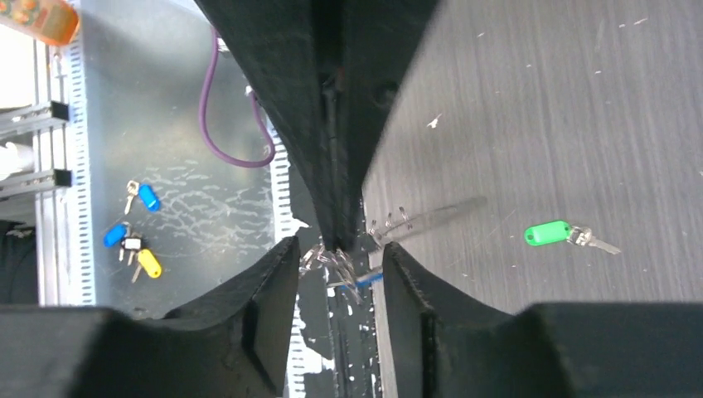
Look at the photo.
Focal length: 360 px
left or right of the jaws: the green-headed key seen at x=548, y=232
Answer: right
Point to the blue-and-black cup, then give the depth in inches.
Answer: No blue-and-black cup in view.
